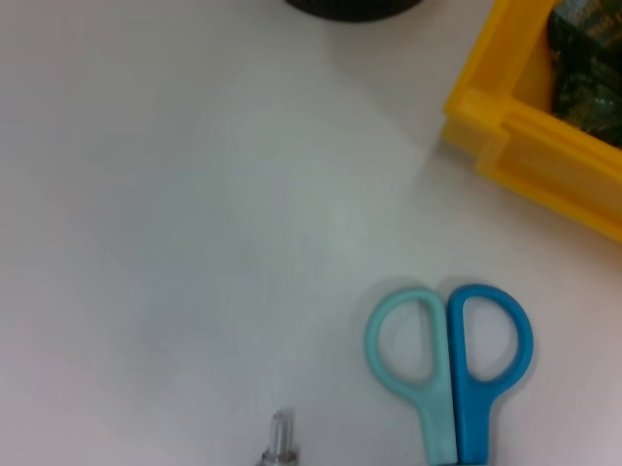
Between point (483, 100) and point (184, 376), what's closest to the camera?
point (483, 100)
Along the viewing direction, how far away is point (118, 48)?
approximately 20.9 centimetres
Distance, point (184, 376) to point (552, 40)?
approximately 16.2 centimetres
